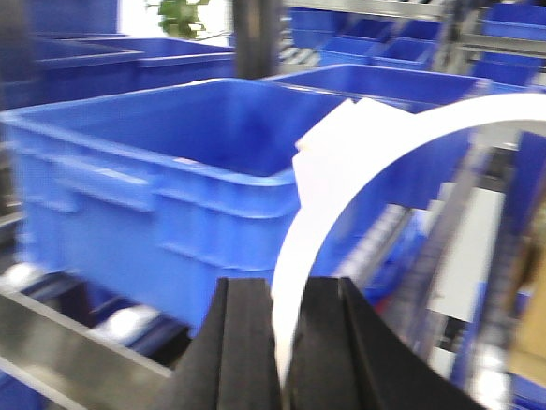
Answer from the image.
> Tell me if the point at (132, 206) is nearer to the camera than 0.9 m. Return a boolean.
True
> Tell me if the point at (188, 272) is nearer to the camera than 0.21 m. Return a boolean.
False
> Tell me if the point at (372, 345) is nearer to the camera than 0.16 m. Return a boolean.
True
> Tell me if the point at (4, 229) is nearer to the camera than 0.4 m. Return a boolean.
False
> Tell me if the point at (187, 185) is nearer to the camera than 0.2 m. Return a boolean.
False
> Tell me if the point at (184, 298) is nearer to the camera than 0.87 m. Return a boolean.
True
